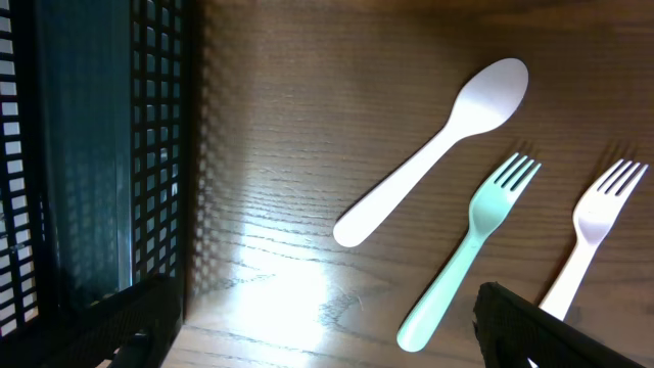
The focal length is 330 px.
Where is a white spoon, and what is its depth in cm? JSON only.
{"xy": [492, 93], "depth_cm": 20.2}
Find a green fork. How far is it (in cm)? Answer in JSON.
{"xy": [498, 193], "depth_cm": 21.5}
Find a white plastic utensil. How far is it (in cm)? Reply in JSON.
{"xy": [603, 200], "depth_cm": 21.2}
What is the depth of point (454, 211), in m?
0.224
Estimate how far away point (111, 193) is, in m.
0.235
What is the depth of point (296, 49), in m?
0.207
